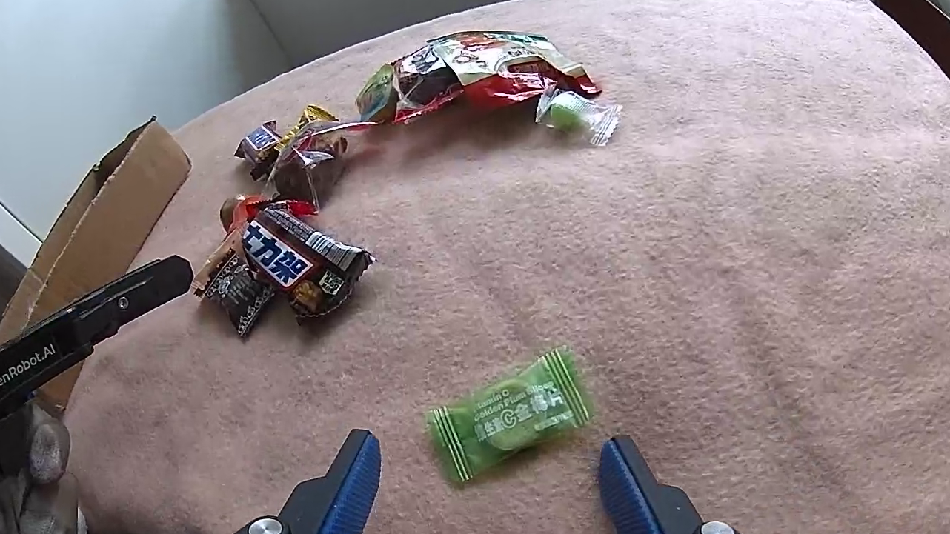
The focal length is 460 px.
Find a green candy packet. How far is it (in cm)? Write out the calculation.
Location: (541, 404)
Edge pixels: (436, 450), (580, 381)
Size in the image = sqrt((580 - 436)^2 + (450 - 381)^2) = 160 px
Physical size: about 4.8 cm
Depth = focal length * physical size / size in the image = 460 * 4.8 / 160 = 13.8 cm
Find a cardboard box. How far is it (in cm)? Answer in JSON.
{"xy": [104, 223], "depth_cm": 25.6}
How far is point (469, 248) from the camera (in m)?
0.17
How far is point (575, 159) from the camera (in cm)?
18.4
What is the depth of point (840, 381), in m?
0.10
